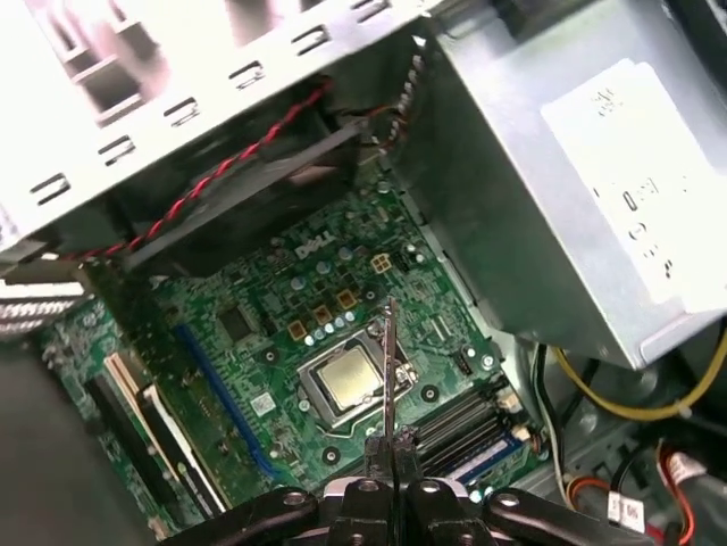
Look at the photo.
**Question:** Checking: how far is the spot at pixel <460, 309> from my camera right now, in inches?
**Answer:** It's 11.6 in away.

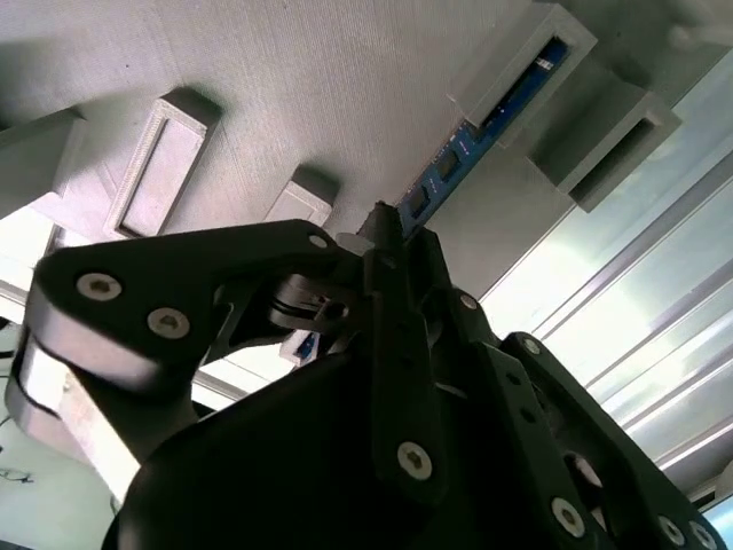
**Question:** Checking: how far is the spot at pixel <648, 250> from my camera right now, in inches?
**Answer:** It's 7.1 in away.

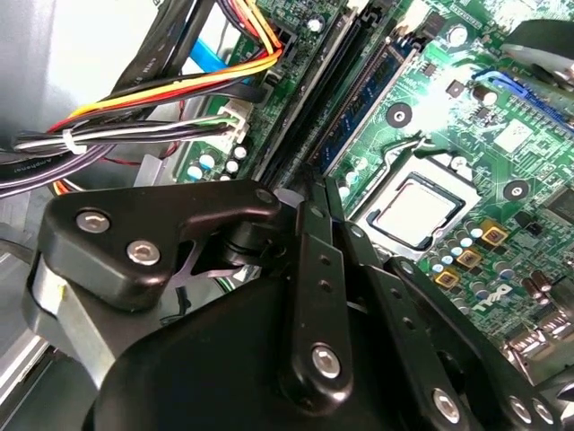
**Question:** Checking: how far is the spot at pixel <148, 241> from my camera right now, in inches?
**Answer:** It's 3.1 in away.

